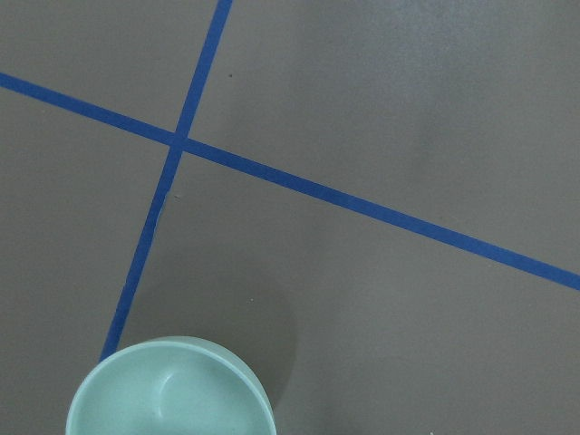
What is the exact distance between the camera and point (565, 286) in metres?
0.287

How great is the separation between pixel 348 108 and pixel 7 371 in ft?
1.061

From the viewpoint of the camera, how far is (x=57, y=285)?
1.026 ft

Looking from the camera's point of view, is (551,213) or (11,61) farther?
(11,61)

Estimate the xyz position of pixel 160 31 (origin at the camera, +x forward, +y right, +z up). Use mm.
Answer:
(297, -92, 131)

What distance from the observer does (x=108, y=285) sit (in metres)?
0.310

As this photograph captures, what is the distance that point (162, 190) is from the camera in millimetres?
302

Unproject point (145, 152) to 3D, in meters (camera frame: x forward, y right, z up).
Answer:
(0.302, -0.105, 0.046)

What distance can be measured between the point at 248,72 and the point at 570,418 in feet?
1.088

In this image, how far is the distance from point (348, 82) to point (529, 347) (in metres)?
0.223

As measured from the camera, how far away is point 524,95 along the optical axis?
281 mm

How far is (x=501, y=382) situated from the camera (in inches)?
11.51

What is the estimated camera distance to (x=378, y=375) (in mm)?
299

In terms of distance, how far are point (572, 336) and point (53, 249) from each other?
1.238 ft

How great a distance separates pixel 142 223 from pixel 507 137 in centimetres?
26.3

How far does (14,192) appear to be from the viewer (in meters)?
0.311

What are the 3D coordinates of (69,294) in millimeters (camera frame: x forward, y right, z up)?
(312, -165, -59)

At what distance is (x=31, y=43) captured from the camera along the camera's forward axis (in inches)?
11.98

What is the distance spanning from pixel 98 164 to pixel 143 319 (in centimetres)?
11.9
